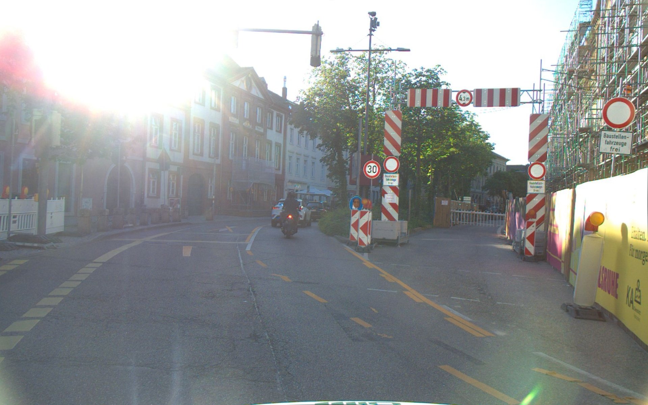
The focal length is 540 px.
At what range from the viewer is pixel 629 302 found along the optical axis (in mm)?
7362

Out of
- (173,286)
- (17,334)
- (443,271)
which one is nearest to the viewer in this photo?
(17,334)

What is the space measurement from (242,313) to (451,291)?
394 cm

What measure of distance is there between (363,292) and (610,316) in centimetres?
361

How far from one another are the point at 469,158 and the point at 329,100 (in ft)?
103

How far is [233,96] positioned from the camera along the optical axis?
48.4m

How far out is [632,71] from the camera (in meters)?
27.1

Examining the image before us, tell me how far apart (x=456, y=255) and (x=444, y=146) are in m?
28.1

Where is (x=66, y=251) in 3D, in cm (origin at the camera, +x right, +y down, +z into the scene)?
(-604, 116, 1255)

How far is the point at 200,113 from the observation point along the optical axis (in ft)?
143

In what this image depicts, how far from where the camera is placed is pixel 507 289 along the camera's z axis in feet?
31.9

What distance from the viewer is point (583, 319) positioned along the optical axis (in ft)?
24.4

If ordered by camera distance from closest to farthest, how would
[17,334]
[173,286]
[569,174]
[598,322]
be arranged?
1. [17,334]
2. [598,322]
3. [173,286]
4. [569,174]

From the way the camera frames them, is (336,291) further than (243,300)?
Yes

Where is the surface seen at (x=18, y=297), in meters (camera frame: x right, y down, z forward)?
(-4.22, 1.27, 7.40)

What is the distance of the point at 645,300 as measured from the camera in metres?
6.47

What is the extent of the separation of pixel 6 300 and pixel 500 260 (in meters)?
11.8

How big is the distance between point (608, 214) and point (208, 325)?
5921 millimetres

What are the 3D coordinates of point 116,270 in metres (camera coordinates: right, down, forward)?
(-3.94, 1.25, 10.08)

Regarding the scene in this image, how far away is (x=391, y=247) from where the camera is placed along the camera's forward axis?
57.3 feet

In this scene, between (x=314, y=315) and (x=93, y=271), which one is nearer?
(x=314, y=315)

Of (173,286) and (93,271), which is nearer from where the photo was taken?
(173,286)

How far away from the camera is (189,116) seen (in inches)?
1652
